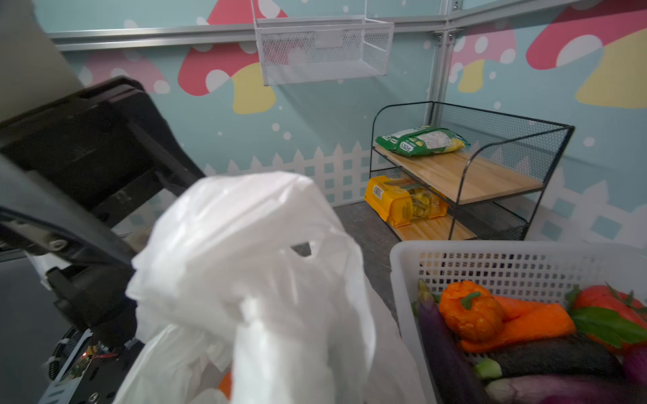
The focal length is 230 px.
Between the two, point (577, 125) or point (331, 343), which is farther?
point (577, 125)

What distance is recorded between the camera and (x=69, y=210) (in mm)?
99

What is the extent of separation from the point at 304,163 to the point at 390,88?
30.9cm

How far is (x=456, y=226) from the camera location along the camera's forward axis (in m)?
0.520

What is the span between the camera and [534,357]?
0.271m

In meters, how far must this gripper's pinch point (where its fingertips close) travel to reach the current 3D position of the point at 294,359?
0.048

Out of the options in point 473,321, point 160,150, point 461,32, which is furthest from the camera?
point 461,32

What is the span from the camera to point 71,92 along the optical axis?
0.132 m

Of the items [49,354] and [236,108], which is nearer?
[49,354]

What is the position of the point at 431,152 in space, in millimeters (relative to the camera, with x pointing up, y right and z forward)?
(80, 237, 473)

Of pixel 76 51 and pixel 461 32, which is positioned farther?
pixel 461 32

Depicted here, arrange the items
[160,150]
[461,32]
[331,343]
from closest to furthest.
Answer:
[331,343]
[160,150]
[461,32]

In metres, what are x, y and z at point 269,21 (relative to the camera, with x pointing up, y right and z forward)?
(0.342, -0.104, 0.482)

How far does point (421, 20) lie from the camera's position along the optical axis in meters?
0.556

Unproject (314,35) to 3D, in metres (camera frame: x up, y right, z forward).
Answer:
(0.258, -0.006, 0.395)

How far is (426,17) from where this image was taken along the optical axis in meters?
0.558

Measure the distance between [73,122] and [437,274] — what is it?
1.403ft

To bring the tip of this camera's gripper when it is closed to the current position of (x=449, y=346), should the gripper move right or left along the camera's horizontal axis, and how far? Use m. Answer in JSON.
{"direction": "right", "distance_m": 0.159}

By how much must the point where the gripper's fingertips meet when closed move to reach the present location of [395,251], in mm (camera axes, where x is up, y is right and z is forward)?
(-32, 118, 250)

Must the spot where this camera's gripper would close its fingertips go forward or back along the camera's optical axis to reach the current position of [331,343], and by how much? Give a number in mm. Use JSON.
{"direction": "back", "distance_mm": 32}

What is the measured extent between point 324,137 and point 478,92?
398mm

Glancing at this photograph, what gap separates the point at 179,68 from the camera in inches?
19.61

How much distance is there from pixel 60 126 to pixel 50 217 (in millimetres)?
48

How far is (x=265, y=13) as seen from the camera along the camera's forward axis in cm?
49.5

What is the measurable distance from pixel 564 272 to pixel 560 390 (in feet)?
0.534

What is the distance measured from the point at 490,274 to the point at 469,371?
0.152m

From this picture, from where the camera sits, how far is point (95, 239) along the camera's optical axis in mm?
98
